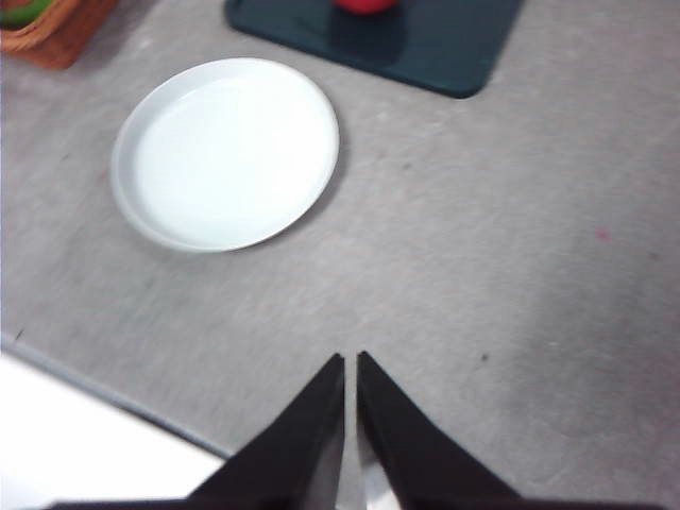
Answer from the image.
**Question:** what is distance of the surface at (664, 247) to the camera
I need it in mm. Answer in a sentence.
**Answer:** From where the picture was taken, the surface at (664, 247) is about 359 mm away.

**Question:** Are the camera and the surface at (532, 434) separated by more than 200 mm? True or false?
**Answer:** true

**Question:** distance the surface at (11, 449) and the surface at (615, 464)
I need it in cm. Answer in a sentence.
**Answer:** The distance of the surface at (11, 449) from the surface at (615, 464) is about 40.7 cm.

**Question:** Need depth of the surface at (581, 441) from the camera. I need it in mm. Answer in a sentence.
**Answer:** The surface at (581, 441) is at a depth of 313 mm.

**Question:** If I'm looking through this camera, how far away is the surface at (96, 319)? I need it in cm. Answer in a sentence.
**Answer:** The surface at (96, 319) is at a depth of 36.7 cm.

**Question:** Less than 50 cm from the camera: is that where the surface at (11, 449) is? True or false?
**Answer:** true

